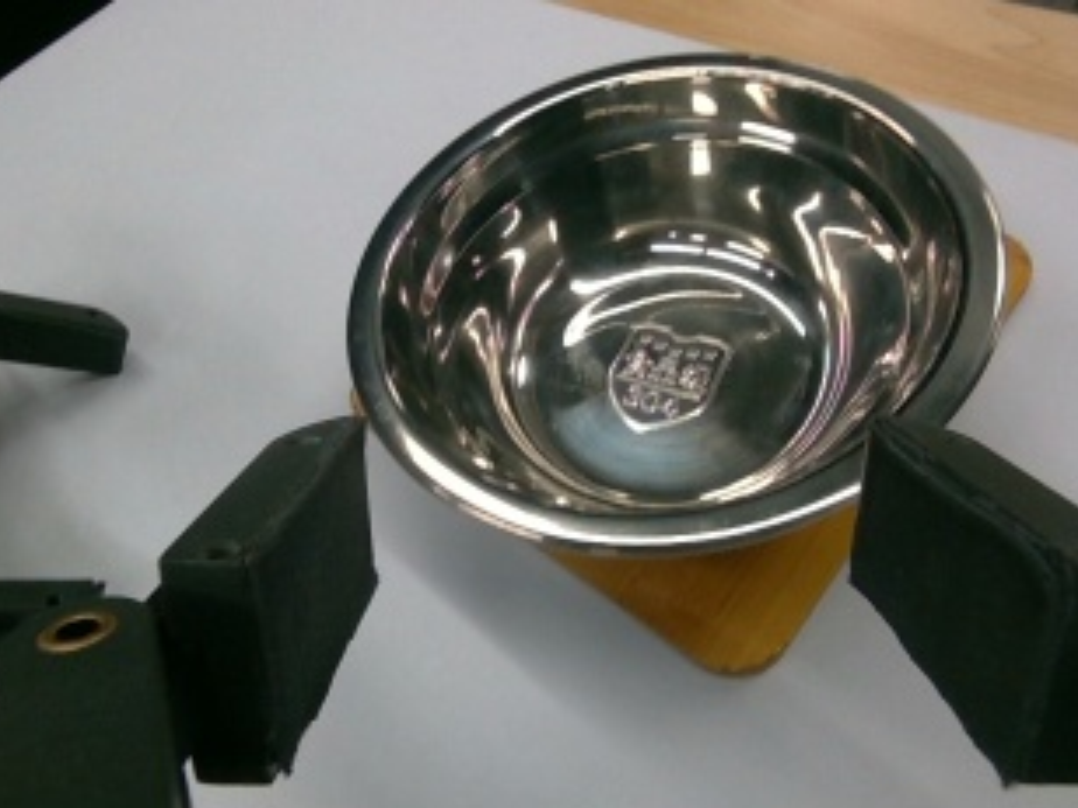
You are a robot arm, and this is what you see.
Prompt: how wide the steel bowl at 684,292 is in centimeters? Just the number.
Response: 13.5

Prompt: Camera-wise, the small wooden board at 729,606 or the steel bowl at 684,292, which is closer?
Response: small wooden board

